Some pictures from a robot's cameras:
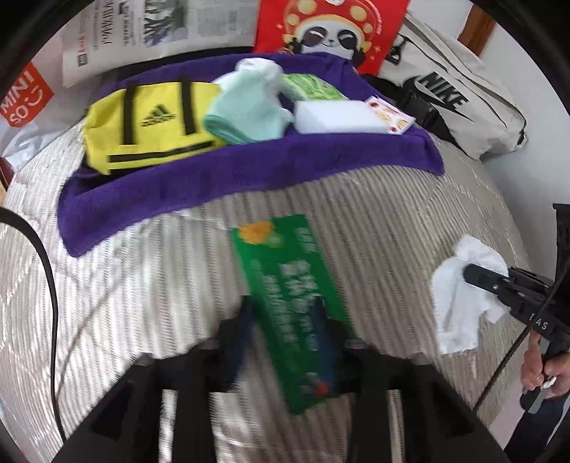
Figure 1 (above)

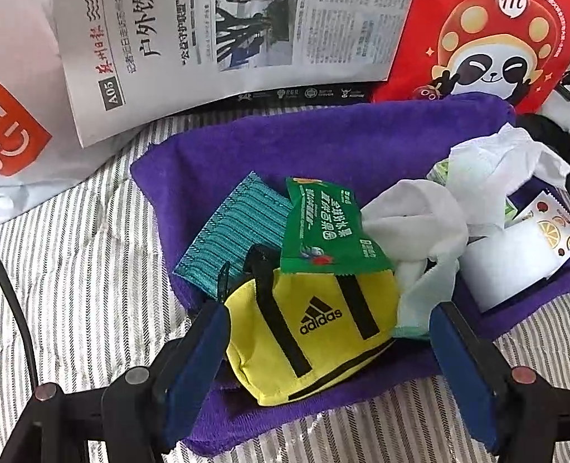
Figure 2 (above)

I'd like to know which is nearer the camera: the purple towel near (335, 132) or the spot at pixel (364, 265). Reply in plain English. The spot at pixel (364, 265), I think.
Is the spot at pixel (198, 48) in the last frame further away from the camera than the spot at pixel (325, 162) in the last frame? No.
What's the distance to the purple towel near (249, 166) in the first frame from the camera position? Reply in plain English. The depth is 138 mm.
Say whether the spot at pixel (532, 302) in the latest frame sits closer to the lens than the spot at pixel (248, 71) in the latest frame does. Yes.
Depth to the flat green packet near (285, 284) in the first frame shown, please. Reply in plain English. 135 mm.
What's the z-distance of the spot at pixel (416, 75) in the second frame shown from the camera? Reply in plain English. 284 mm or so.
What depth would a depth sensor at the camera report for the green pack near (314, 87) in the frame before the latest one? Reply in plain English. The green pack near (314, 87) in the frame before the latest one sits about 196 mm away.
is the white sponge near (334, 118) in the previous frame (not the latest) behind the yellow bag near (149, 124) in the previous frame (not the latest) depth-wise Yes.
